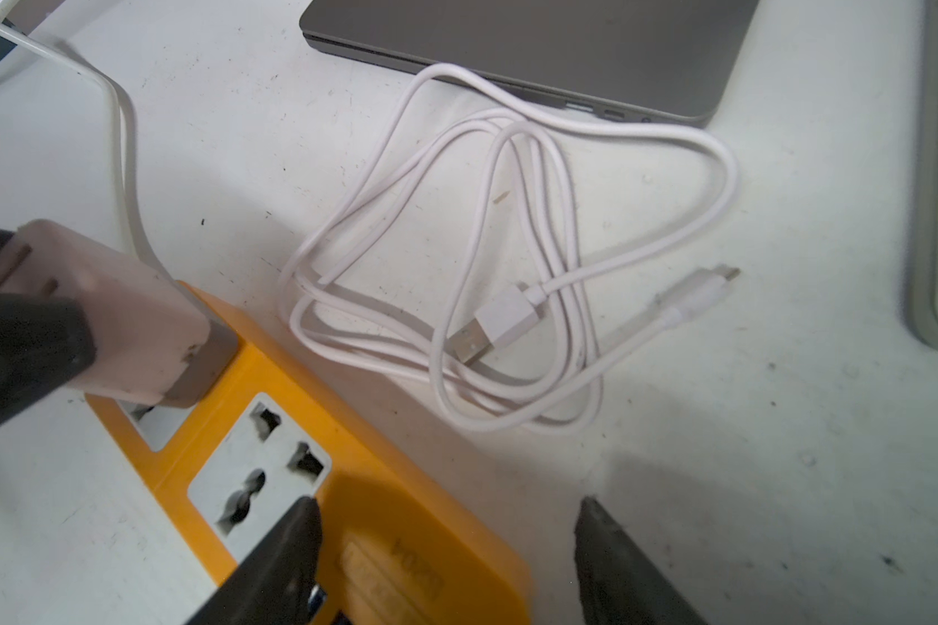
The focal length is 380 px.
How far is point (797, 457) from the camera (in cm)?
10.7
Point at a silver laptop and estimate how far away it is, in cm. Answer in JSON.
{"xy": [615, 44], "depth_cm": 15.8}
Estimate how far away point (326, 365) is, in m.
0.145
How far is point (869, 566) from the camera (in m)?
0.096
